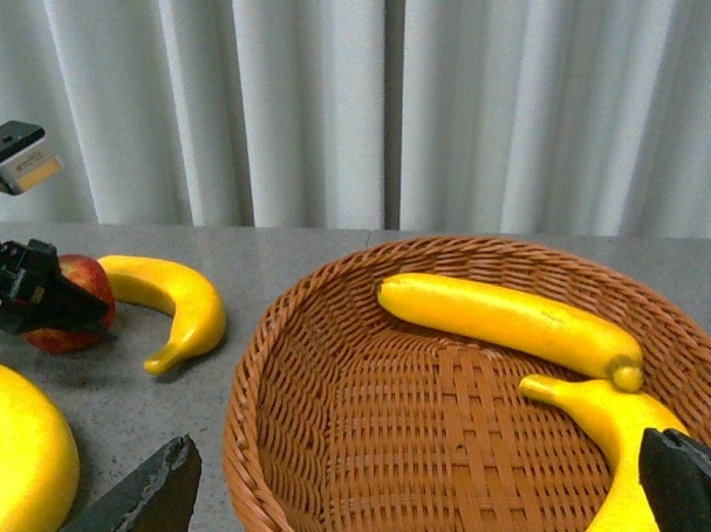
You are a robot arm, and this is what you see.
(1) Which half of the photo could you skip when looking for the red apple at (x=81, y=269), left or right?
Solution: right
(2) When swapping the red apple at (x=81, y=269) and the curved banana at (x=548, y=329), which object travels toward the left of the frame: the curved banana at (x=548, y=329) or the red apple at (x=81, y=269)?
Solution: the curved banana
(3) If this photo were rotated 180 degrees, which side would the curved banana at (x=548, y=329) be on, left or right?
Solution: left
